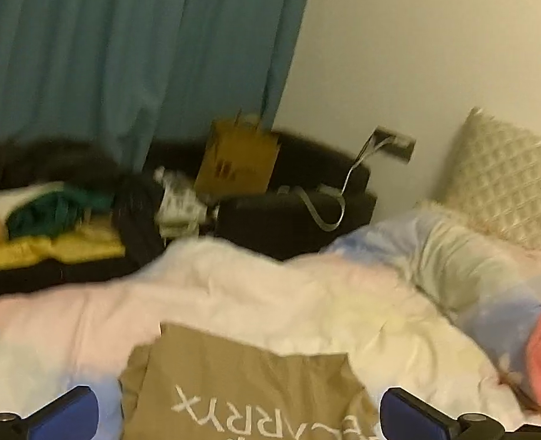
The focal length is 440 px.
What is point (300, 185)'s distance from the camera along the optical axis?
167.2cm

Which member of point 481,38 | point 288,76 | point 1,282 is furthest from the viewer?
point 288,76

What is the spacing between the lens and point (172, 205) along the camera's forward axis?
4.691ft

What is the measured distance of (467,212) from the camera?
1.25 m

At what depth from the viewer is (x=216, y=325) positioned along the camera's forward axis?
0.60 metres

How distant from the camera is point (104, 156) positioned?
4.086 feet

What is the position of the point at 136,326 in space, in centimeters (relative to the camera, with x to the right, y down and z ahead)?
(-18.1, 14.2, 56.1)

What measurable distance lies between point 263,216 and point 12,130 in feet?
3.10

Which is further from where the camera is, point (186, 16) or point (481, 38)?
point (186, 16)

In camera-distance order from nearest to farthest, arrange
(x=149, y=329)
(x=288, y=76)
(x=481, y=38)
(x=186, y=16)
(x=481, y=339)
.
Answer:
(x=149, y=329) < (x=481, y=339) < (x=481, y=38) < (x=186, y=16) < (x=288, y=76)

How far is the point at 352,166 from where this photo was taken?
5.234 feet

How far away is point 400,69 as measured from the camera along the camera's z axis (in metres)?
1.53

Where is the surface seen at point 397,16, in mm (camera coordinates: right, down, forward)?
(490, -792, 1513)

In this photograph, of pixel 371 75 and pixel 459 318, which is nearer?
pixel 459 318

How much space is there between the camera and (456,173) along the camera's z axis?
1.30 metres

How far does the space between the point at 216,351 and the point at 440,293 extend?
0.53m

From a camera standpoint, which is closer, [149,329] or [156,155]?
[149,329]

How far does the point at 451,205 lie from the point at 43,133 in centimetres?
140.9

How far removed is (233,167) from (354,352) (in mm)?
1161

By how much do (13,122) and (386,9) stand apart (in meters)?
1.44

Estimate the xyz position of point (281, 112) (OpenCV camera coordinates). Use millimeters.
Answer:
(54, -503, 2001)

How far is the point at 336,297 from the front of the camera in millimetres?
733

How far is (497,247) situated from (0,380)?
91.8cm
